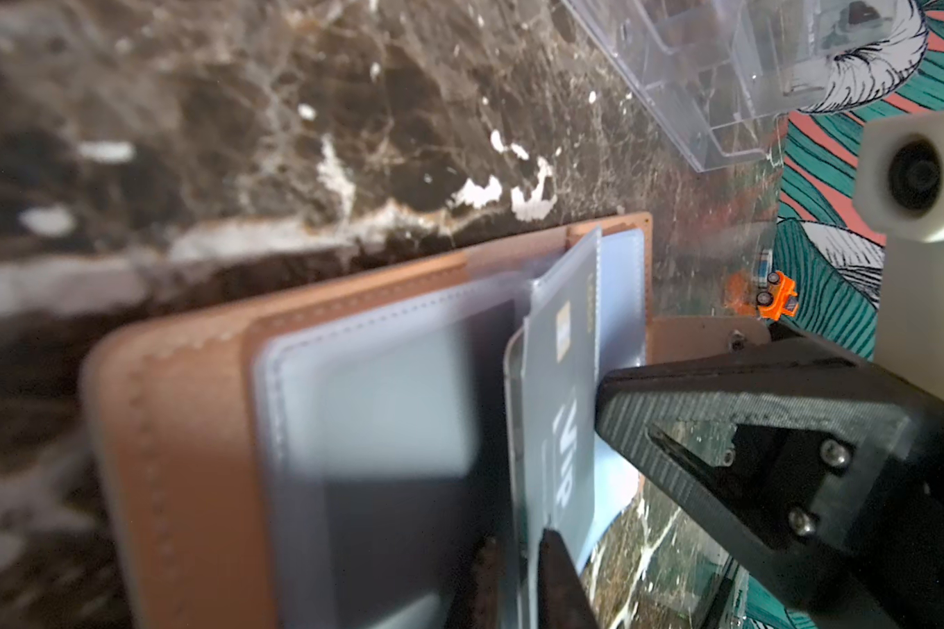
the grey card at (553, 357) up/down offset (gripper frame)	Up: 1.2 inches
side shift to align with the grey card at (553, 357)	Right: 0.3 inches
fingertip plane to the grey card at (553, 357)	0.9 inches
